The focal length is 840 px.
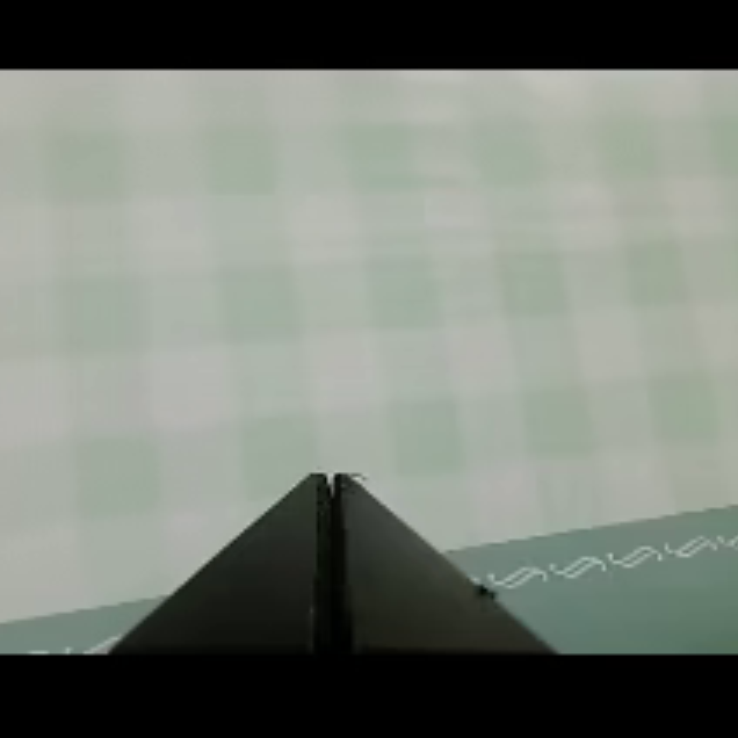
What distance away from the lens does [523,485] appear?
43.9 centimetres

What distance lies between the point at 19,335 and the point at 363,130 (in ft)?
0.692

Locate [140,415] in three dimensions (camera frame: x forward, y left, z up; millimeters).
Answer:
(395, 109, -22)

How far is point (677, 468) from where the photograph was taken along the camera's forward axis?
18.32 inches

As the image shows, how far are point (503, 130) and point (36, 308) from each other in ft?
0.897

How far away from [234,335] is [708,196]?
300mm

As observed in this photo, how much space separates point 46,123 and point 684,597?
1.346 ft

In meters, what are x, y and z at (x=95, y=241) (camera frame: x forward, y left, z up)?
(0.408, 0.134, 0.063)

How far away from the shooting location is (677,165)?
51.0 cm

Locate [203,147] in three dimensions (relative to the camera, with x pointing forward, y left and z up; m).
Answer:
(0.433, 0.086, 0.115)

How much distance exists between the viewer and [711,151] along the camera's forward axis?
519 millimetres

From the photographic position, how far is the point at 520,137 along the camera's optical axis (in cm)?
48.5

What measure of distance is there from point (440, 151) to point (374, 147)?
0.126 feet

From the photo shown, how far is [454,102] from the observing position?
0.478 metres

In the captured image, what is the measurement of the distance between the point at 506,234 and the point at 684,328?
11.7cm

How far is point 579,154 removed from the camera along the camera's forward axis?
0.493m

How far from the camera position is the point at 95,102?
422 mm

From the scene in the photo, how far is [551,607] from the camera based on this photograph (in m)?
0.428
